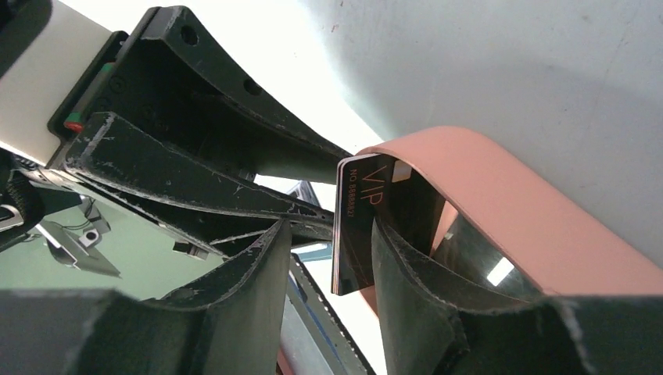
What depth would a depth sensor at the camera report for the spot at pixel column 305, row 69? (Unit: centimeters) Round it. -> 24
What distance separates the spot at pixel column 633, row 101 from the camera? (Unit: centimeters) Round it. -> 9
camera to the spot at pixel column 129, row 277 distance pls
(Unit: centimeters) Round it. -> 136
